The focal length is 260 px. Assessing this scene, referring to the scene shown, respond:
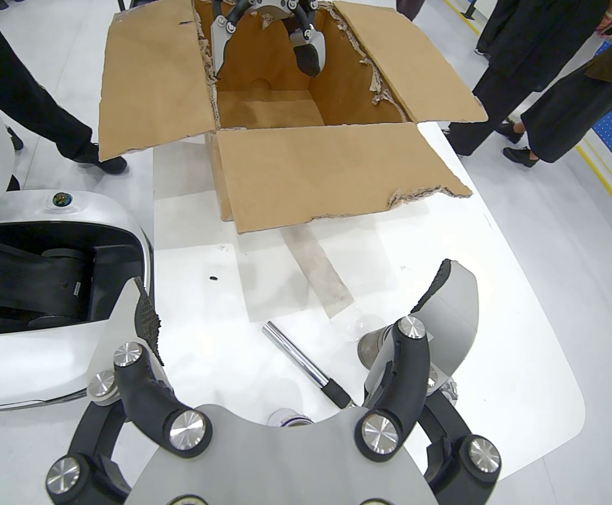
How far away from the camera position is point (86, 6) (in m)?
1.620

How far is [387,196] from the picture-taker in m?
0.238

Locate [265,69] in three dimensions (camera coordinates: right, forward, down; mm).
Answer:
(-75, 461, -324)

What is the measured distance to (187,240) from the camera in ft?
1.199

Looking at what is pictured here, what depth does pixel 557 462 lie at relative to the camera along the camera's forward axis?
1007 mm

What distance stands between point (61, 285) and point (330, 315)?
2.543 feet

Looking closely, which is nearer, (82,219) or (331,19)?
(331,19)

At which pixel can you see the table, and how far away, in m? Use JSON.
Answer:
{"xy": [508, 279], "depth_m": 0.450}

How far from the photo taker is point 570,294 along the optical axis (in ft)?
4.607

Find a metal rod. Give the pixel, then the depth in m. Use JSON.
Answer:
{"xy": [302, 363], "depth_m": 0.319}

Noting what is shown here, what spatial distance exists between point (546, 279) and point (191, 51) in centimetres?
187.2

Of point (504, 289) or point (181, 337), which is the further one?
point (504, 289)

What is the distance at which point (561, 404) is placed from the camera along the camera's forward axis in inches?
14.63

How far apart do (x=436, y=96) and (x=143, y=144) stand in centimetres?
34.5

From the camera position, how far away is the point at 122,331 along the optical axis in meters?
0.088

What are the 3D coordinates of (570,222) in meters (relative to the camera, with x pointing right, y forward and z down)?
(1.736, 1.674, -0.199)

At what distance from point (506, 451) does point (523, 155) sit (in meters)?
2.084

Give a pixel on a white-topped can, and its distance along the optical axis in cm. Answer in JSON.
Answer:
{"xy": [287, 418], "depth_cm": 28.9}

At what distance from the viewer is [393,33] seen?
387 millimetres

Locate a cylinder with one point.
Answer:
(379, 345)

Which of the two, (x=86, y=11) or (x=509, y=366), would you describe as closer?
(x=509, y=366)
